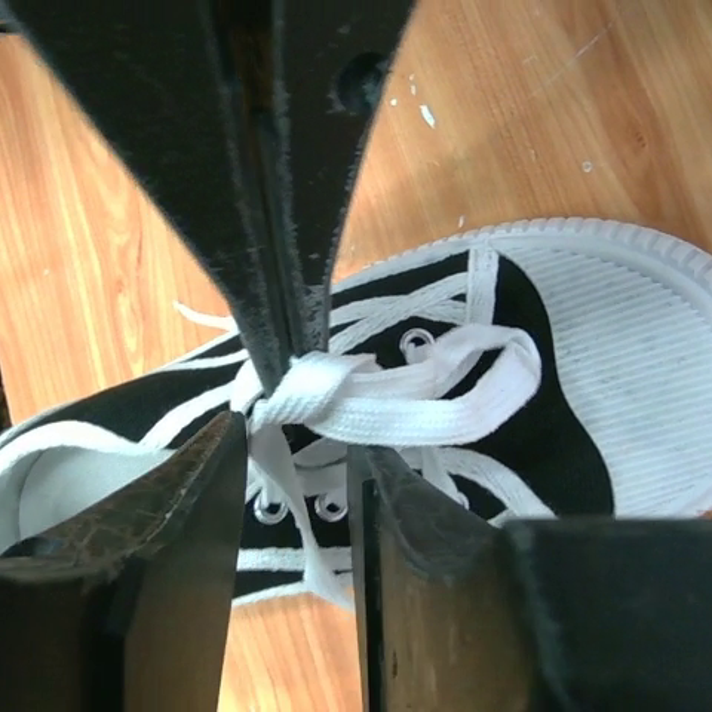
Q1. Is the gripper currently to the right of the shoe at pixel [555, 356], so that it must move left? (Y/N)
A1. N

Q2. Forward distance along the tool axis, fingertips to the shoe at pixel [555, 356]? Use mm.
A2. Around 17 millimeters

